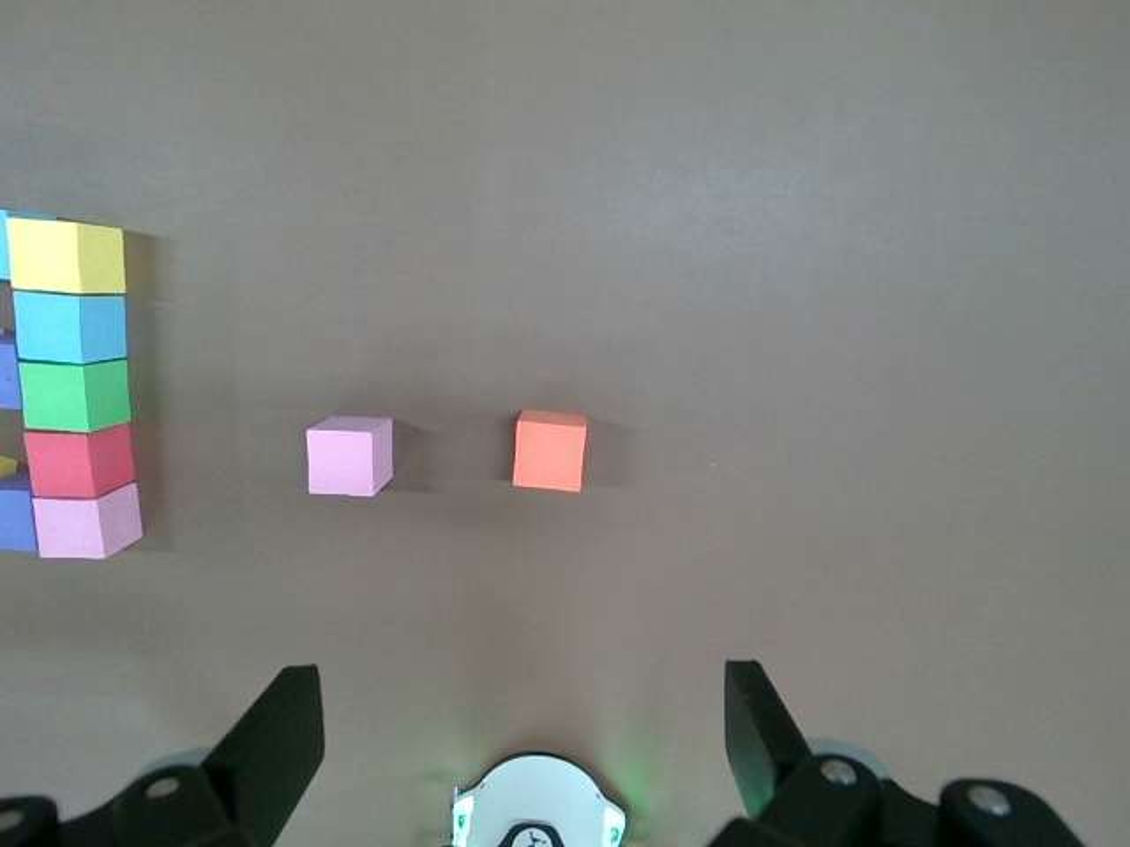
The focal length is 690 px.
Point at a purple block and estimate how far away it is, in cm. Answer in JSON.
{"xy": [346, 449], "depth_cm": 60.8}
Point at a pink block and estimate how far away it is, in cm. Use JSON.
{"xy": [99, 528], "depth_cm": 63.8}
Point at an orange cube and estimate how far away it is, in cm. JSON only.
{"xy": [551, 436], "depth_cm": 60.5}
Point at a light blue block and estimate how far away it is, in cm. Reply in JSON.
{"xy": [60, 327], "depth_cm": 60.0}
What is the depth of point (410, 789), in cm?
75.7
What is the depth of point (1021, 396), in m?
0.640
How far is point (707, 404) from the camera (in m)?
0.654
